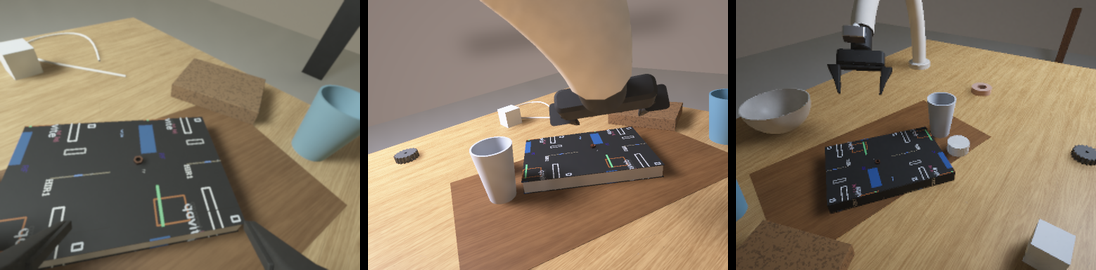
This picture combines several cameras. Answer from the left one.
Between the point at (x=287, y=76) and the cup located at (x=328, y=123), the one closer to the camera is the cup located at (x=328, y=123).
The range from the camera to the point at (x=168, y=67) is 46cm.
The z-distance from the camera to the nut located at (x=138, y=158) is 25cm.
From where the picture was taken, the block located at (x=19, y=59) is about 36cm away.
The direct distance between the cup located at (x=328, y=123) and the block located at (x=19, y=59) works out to 50cm.
